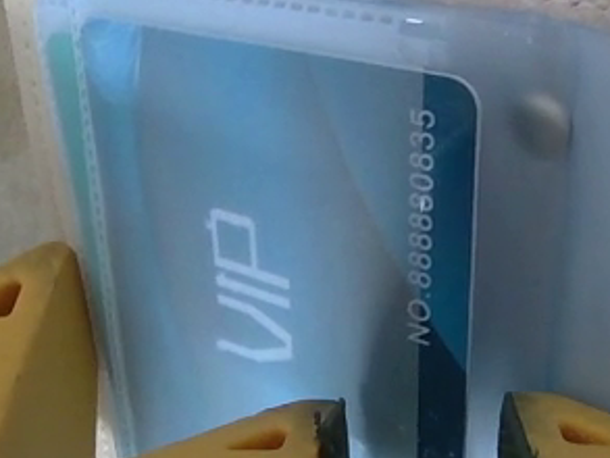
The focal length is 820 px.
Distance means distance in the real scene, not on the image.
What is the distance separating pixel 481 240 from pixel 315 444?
0.089 ft

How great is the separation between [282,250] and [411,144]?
24 millimetres

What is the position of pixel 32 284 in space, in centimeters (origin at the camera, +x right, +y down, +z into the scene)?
(-3.7, 0.7, 12.1)

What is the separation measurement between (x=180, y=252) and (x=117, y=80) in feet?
0.078

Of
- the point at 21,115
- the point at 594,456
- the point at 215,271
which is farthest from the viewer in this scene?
the point at 21,115

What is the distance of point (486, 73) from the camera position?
79 mm

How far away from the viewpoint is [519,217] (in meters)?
0.085

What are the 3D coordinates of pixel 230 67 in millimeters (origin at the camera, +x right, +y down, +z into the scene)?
(-8, -18, 94)

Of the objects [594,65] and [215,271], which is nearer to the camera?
[594,65]

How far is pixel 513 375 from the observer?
95mm

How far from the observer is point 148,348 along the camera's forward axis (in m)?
0.124

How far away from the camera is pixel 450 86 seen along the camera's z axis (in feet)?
0.266

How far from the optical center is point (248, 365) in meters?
0.113

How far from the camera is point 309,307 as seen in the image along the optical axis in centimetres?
10.3

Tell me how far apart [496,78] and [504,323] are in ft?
0.096

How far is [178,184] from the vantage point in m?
0.107

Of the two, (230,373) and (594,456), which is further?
(230,373)

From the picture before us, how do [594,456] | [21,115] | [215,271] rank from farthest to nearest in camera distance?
[21,115], [215,271], [594,456]

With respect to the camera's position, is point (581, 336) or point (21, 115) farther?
point (21, 115)

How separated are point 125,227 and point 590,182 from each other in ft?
0.210

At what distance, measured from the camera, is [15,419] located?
108 mm

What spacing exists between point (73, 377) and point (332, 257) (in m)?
0.048

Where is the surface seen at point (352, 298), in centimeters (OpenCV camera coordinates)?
(0.6, 0.8, 9.9)
